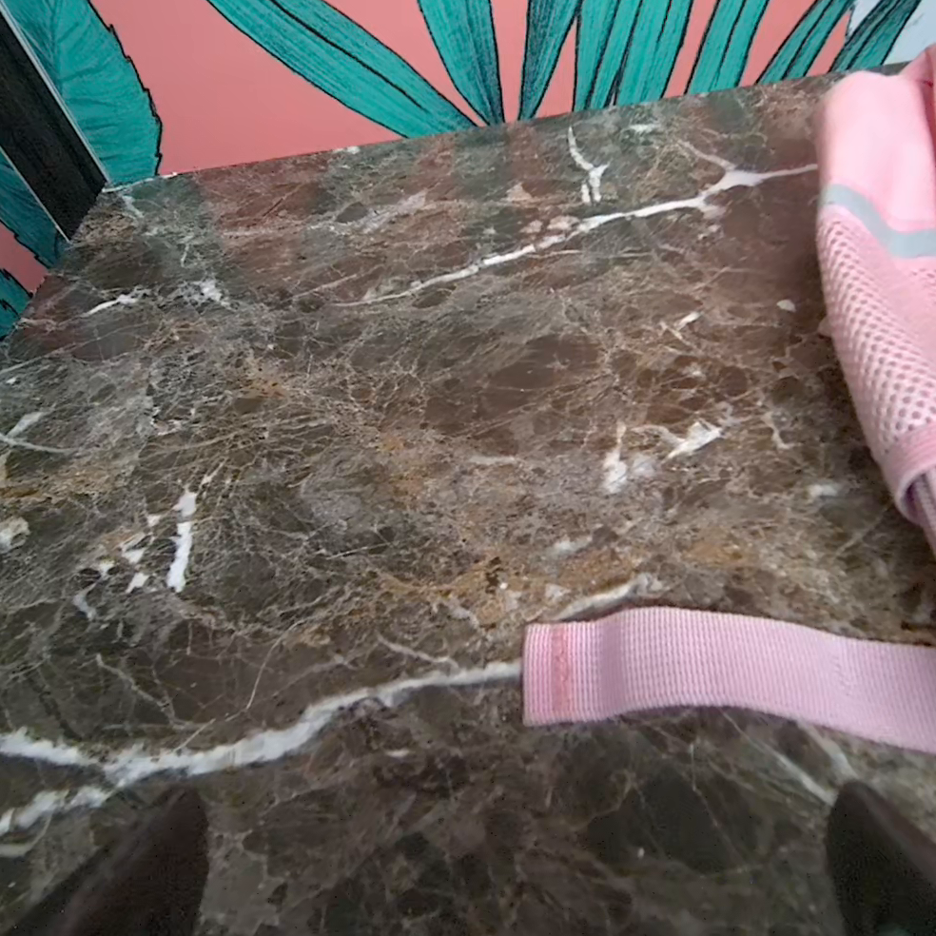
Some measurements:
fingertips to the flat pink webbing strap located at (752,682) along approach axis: 0.061 m.
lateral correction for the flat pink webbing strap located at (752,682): Right.
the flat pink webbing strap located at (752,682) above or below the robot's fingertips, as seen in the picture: Above.
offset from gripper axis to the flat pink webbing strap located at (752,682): Right 0.064 m, then down 0.036 m.
